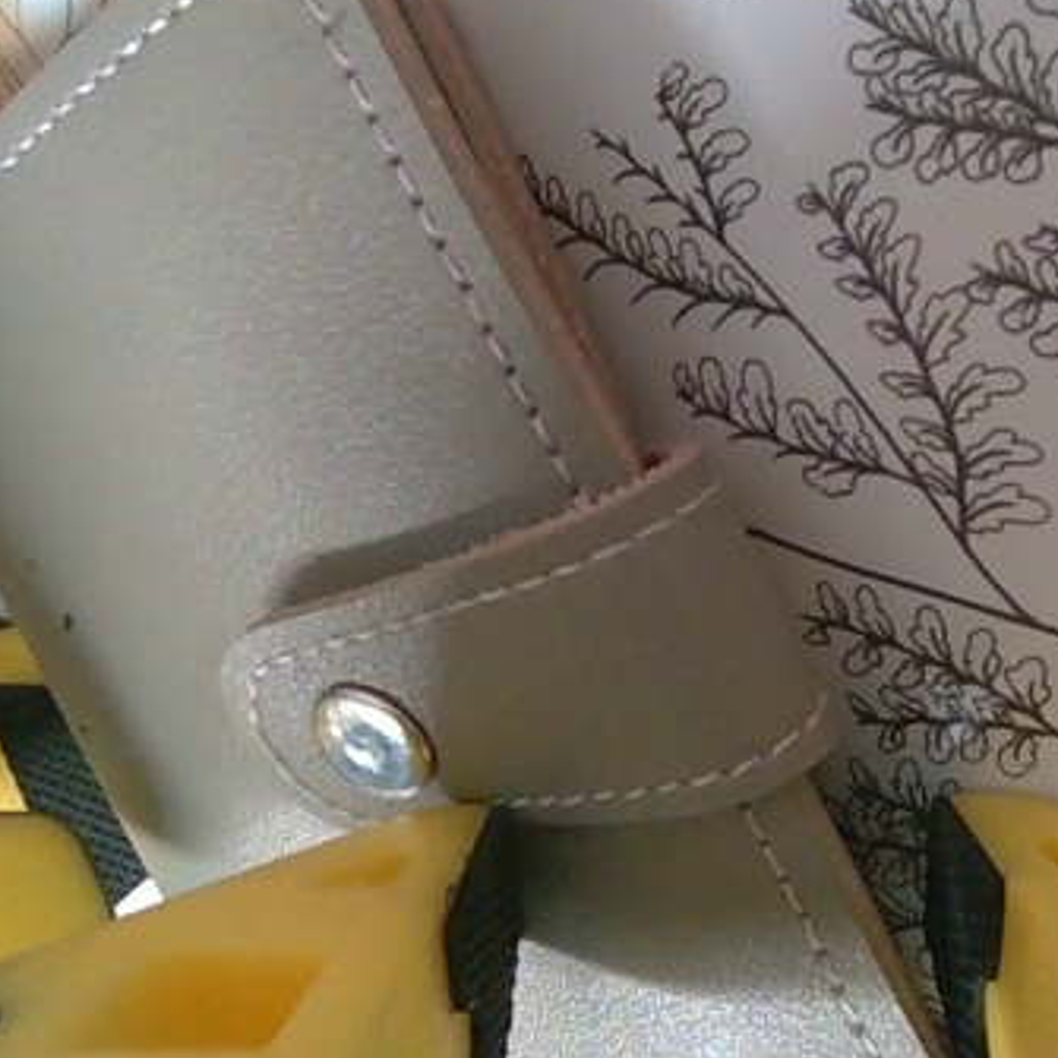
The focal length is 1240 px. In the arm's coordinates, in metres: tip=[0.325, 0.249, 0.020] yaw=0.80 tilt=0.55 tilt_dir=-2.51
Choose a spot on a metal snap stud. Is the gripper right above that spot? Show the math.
Metal snap stud: pixel (374, 743)
Going straight down, the gripper lands at: (726, 851)
Offset right in the picture ≈ -0.022 m
Offset up in the picture ≈ 0.011 m
Picture right, in the arm's axes = (cos(yaw), sin(yaw)) = (cos(0.80), sin(0.80)) = (0.697, 0.717)
Picture up, in the arm's axes = (-sin(yaw), cos(yaw)) = (-0.717, 0.697)
Move = offset right · picture right + offset up · picture up = -0.022 · (0.697, 0.717) + 0.011 · (-0.717, 0.697) = (-0.023, -0.008) m
New position = tip + move = (0.325, 0.249) + (-0.023, -0.008) = (0.302, 0.241) m
Length of the move = √((-0.023)² + (-0.008)²) = 0.024 m
Lined up (within 0.02 m)? 0.024 ≥ 0.02, so no
